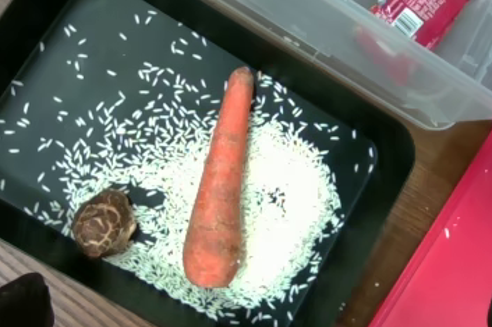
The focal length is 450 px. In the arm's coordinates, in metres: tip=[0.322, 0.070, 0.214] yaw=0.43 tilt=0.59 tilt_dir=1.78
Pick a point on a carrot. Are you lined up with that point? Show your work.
Carrot: at (212, 248)
Going straight down, the gripper lands at: (227, 225)
Error right in the picture ≈ -0.009 m
Error up in the picture ≈ -0.013 m
Picture right, in the arm's axes = (cos(yaw), sin(yaw)) = (cos(0.43), sin(0.43)) = (0.909, 0.417)
Picture up, in the arm's axes = (-sin(yaw), cos(yaw)) = (-0.417, 0.909)
Move = error right * picture right + error up * picture up = -0.009 * (0.909, 0.417) + (-0.013) * (-0.417, 0.909) = (-0.003, -0.016) m
Target = tip + move = (0.322, 0.070) + (-0.003, -0.016) = (0.319, 0.054) m
Distance to move = sqrt((-0.003)^2 + (-0.016)^2) = 0.016 m
Lined up (within 0.02 m)? 0.016 < 0.02, so yes
